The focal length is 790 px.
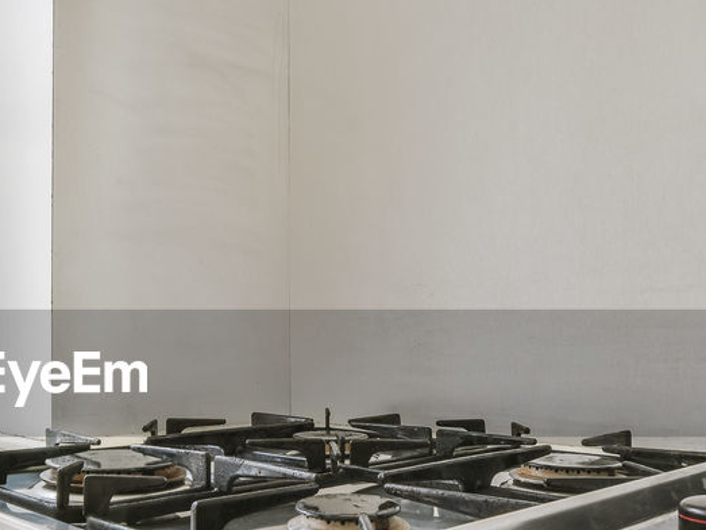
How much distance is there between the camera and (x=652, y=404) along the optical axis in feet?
3.16

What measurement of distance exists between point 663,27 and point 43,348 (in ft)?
2.96

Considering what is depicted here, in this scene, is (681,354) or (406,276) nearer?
(681,354)

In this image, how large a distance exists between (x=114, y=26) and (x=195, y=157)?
9.4 inches

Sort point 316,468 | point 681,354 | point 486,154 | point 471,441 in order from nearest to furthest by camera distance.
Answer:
point 316,468
point 471,441
point 681,354
point 486,154

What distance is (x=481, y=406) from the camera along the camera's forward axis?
3.61 ft

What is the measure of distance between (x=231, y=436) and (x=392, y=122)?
0.61m

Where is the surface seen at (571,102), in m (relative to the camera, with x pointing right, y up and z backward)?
(0.25, 0.19, -1.07)

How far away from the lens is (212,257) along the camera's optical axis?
1.33 metres

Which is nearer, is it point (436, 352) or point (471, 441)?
point (471, 441)

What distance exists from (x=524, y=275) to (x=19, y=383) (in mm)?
779

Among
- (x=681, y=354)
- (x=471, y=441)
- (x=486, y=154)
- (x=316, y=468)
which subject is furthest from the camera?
(x=486, y=154)

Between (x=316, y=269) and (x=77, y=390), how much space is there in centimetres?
46

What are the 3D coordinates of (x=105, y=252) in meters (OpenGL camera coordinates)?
(-0.39, 0.02, -1.20)

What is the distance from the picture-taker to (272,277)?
1.42 metres

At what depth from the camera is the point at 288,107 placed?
149cm

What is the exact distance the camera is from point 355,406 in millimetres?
1273

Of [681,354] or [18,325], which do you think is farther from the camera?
[18,325]

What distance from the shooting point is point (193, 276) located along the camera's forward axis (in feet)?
4.26

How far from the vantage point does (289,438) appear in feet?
2.68

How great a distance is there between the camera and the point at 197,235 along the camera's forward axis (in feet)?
4.31

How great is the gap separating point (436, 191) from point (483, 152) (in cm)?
9

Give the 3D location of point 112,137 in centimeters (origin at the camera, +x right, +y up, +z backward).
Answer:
(-38, 20, -124)
